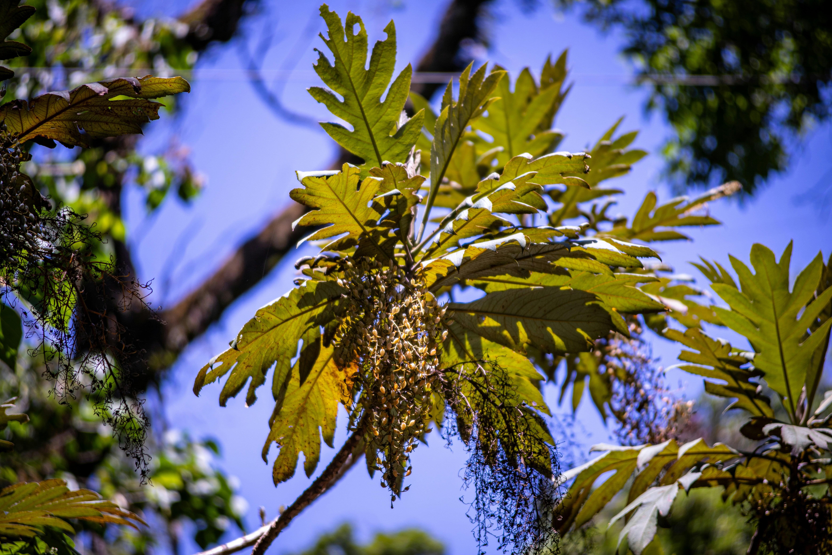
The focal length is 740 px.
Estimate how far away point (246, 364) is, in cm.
79.7
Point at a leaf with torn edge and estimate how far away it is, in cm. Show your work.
Pixel: (365, 92)
Edge pixels: (325, 4), (390, 160)
Apparent size = sqrt((390 - 325)^2 + (160 - 4)^2) = 169 px
Real size: about 18.4 cm
Depth = focal length * real size / apparent size = 740 * 18.4 / 169 = 80.6 cm
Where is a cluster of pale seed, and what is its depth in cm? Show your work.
Pixel: (389, 360)
Edge pixels: (378, 262), (399, 493)
Apparent size = sqrt((399 - 378)^2 + (493 - 262)^2) = 232 px
Real size: about 21.9 cm
Depth = focal length * real size / apparent size = 740 * 21.9 / 232 = 69.9 cm
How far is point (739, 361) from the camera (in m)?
0.966
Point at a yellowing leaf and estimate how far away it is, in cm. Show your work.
Pixel: (584, 282)
Edge pixels: (477, 279), (664, 307)
Apparent size = sqrt((664 - 477)^2 + (307 - 279)^2) = 189 px
Real size: about 21.6 cm
Depth = focal length * real size / apparent size = 740 * 21.6 / 189 = 84.6 cm
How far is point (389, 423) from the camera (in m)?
0.666
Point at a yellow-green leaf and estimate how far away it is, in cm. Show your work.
Pixel: (537, 319)
Edge pixels: (448, 309), (611, 324)
Apparent size = sqrt((611 - 448)^2 + (324 - 309)^2) = 164 px
Real size: about 18.1 cm
Depth = focal length * real size / apparent size = 740 * 18.1 / 164 = 81.7 cm
